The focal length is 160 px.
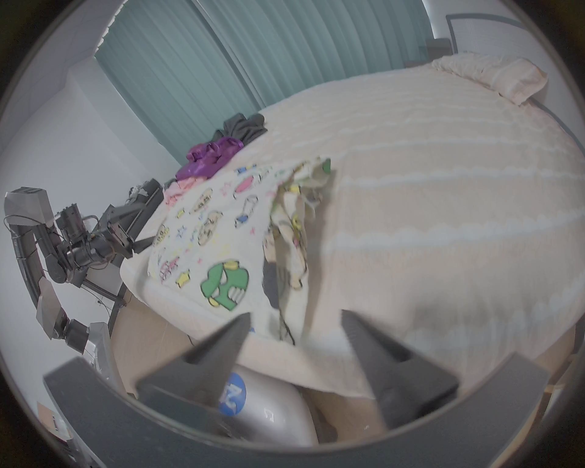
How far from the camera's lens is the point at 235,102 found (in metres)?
1.250

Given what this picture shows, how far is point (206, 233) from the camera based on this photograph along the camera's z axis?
0.178m

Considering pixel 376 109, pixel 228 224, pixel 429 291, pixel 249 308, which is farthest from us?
pixel 376 109

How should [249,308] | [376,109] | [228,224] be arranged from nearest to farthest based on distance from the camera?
[249,308] → [228,224] → [376,109]

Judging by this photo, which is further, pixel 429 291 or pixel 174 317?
pixel 174 317

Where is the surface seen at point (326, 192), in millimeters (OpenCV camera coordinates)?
(40, -49, 178)

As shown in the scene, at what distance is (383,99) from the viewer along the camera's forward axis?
29.3cm

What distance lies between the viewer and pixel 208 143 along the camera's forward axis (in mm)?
424

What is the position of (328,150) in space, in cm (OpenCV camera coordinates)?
(5.8, -13.3, 23.0)

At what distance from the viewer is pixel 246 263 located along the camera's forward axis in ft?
0.420

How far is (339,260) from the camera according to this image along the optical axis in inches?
4.94

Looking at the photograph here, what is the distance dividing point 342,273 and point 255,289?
0.069 m

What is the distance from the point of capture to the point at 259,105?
1.270 metres

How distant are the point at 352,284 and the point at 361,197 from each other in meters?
0.089

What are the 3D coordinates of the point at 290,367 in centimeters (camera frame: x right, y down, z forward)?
(-0.2, 10.0, 9.7)

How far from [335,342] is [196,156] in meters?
0.527

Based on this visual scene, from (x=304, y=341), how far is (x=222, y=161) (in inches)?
17.90

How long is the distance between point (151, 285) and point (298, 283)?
13.07 inches

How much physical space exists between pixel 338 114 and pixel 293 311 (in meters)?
0.424

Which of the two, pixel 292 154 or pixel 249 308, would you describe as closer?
pixel 249 308

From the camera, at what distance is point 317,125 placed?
1.056ft

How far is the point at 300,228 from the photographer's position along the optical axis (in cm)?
12.3

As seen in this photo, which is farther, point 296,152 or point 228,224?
point 296,152
